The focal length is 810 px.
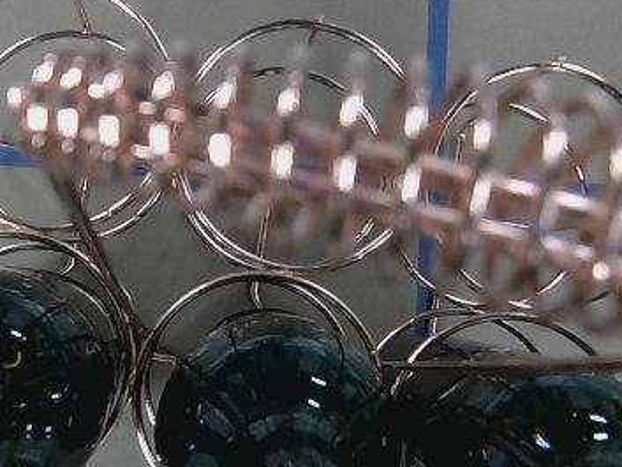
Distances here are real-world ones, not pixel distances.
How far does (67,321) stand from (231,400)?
0.175ft

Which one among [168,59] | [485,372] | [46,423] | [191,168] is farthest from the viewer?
[168,59]

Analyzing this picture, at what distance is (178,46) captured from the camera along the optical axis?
0.392 m

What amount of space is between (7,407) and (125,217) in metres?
0.196

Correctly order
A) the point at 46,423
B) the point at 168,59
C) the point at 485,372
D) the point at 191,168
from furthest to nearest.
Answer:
1. the point at 168,59
2. the point at 485,372
3. the point at 46,423
4. the point at 191,168

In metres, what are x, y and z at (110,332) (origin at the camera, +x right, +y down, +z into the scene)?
(-0.064, 0.031, 0.253)

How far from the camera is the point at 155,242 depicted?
15.08 inches

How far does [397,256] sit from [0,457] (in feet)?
0.785

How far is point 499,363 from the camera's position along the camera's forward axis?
0.253m

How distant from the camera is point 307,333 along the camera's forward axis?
231 millimetres

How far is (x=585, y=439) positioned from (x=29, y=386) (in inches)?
5.77

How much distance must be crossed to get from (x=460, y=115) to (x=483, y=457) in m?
0.212

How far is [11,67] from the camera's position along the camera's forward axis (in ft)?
1.248

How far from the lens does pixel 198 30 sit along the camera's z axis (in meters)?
0.394

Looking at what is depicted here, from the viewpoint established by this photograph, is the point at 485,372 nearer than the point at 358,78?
Yes

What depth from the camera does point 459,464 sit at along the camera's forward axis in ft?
0.787

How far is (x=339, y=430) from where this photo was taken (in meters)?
0.201

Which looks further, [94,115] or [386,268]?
[386,268]

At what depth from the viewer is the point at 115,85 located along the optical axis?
0.174 m

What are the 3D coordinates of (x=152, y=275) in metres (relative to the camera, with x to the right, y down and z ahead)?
(-0.075, 0.020, 0.382)

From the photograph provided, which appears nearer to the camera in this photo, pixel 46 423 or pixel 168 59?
pixel 46 423

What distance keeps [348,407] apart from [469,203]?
63 millimetres

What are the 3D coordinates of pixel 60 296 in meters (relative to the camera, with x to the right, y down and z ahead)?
(-0.073, 0.018, 0.232)
